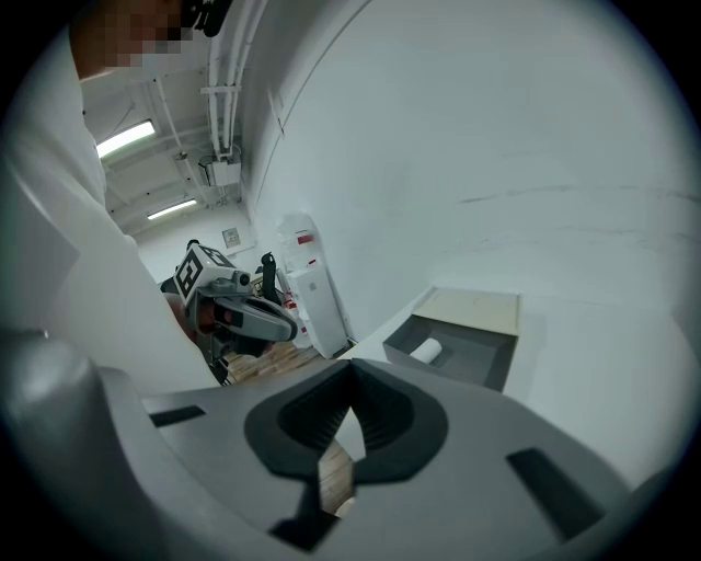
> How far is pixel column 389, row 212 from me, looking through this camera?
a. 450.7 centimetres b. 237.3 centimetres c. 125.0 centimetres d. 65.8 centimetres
d
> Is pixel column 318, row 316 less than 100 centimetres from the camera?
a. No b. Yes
a
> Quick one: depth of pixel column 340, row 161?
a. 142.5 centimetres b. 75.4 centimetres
b
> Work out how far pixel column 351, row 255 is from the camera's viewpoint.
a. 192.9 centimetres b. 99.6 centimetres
b
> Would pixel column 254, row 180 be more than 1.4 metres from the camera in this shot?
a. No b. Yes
b
